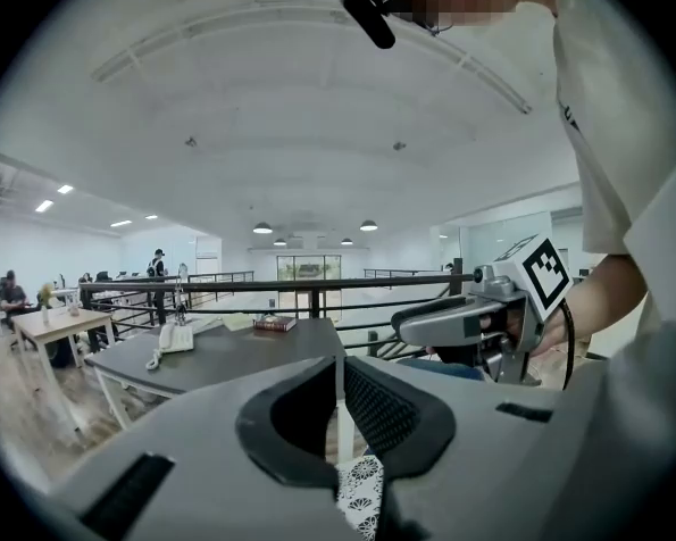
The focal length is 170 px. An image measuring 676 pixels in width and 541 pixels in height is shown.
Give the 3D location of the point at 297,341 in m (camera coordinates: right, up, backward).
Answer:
(-0.211, -0.366, -0.831)

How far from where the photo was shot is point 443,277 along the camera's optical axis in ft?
5.359

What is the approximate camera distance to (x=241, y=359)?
0.610 metres

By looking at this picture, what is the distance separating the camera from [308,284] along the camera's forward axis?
4.384 ft

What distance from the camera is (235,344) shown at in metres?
0.736

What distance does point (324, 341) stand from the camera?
0.841 metres

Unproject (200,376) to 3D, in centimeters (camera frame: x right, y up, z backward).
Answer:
(-48.6, -37.3, -45.0)

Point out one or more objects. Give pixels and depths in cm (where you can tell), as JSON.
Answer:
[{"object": "book", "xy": [273, 322], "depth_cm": 99.3}, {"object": "cushion", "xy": [361, 497]}]

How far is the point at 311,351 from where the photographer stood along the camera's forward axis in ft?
2.393

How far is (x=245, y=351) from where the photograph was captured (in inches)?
26.98

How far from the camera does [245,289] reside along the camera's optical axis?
1239 mm
